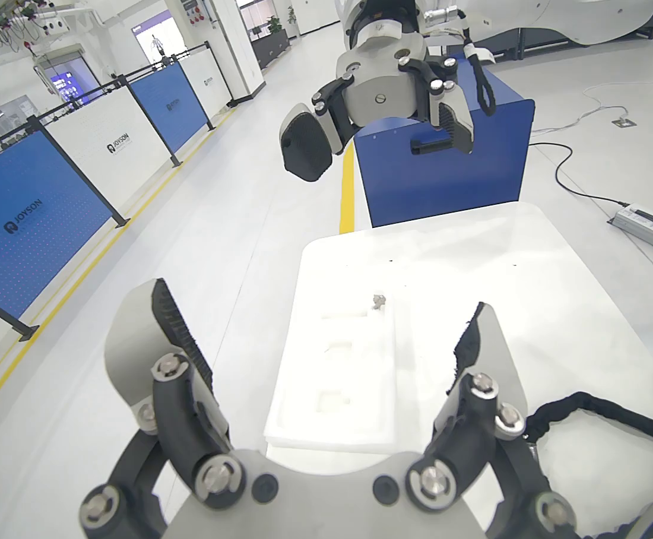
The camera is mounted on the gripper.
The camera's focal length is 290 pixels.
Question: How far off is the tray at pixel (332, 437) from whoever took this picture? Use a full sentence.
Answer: Relative to the camera, the tray at pixel (332, 437) sits at a depth of 0.39 m.

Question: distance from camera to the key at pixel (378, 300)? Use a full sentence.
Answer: Relative to the camera, the key at pixel (378, 300) sits at a depth of 0.55 m.

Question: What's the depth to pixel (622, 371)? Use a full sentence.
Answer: Relative to the camera, pixel (622, 371) sits at a depth of 0.37 m.

